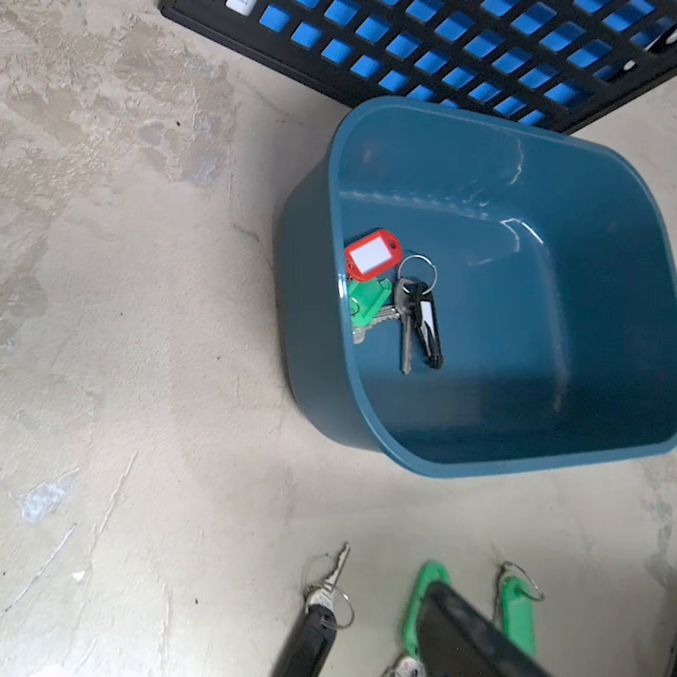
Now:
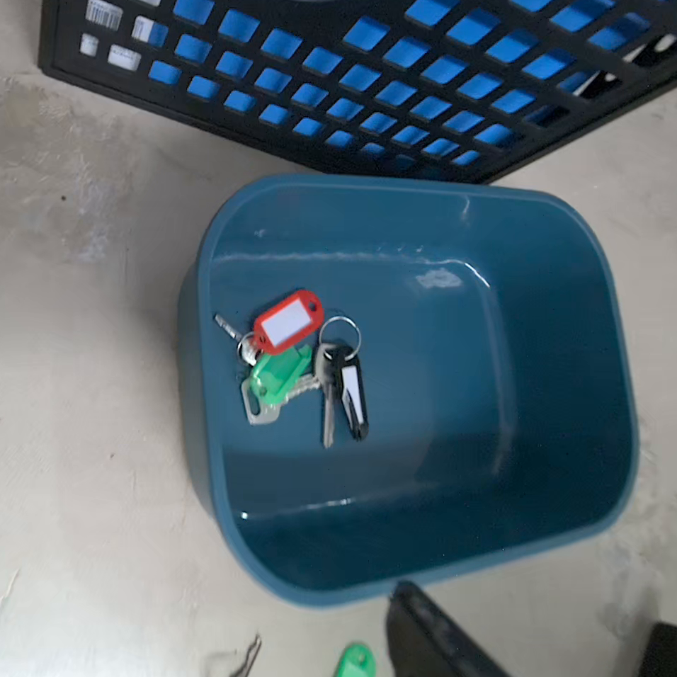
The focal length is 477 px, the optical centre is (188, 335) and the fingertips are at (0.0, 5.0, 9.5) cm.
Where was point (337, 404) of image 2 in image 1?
[414, 334]
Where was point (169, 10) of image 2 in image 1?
out of view
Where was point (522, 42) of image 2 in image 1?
out of view
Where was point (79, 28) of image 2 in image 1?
out of view
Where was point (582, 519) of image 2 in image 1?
[646, 442]
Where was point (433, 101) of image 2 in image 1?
[512, 56]
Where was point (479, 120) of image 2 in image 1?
[549, 77]
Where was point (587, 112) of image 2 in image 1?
[652, 67]
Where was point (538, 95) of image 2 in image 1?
[612, 48]
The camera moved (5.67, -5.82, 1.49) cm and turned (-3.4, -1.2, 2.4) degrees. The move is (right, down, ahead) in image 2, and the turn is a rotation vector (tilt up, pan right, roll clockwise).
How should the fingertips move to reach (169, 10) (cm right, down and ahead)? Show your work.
Same point in image 1: out of view, so can't triangulate
Estimated depth ≈ 19.6 cm
Right of the camera ≈ -0.7 cm
Down from the camera ≈ -12.5 cm
Offset = (right, down, depth) - fingertips = (-0.7, -12.5, 19.6) - (0.0, 5.0, 9.5) = (-0.7, -17.5, 10.1) cm
Between the fingers? no
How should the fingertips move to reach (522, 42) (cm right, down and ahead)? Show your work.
Same point in image 1: out of view, so can't triangulate
Estimated depth ≈ 18.8 cm
Right of the camera ≈ 13.3 cm
Down from the camera ≈ -10.8 cm
Offset = (right, down, depth) - fingertips = (13.3, -10.8, 18.8) - (0.0, 5.0, 9.5) = (13.3, -15.8, 9.3) cm
Between the fingers? no
